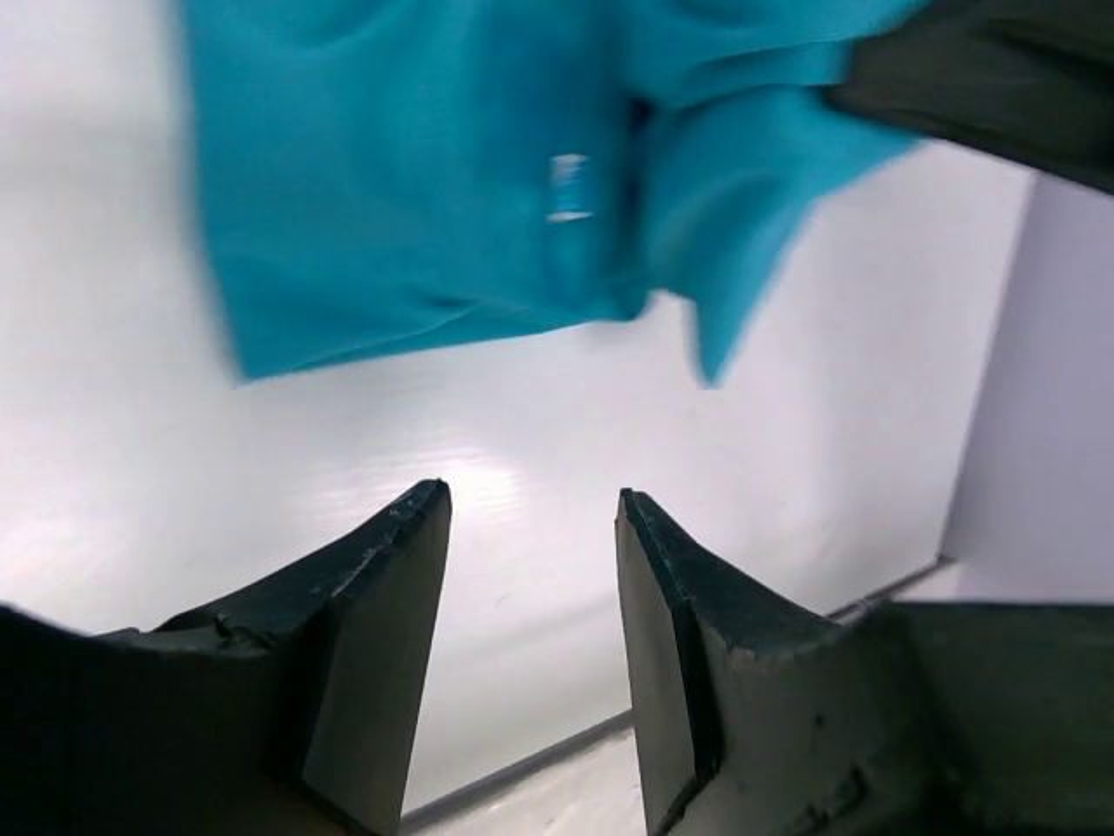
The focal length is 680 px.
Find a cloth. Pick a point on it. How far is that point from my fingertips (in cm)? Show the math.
Where the fingertips would meet: at (530, 498), depth ≈ 14.9 cm
Cloth: at (430, 173), depth ≈ 23.9 cm
Ahead = object depth - fingertip depth = 23.9 - 14.9 = 9.0 cm
Right of the fingertips ≈ -3.9 cm
Down from the fingertips ≈ -10.4 cm
Straight-line distance = sqrt(ahead^2 + right^2 + down^2) = sqrt(9.0^2 + (-3.9)^2 + (-10.4)^2) = 14.3 cm
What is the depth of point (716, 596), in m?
0.08
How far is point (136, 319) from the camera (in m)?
0.22
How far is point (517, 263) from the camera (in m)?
0.28
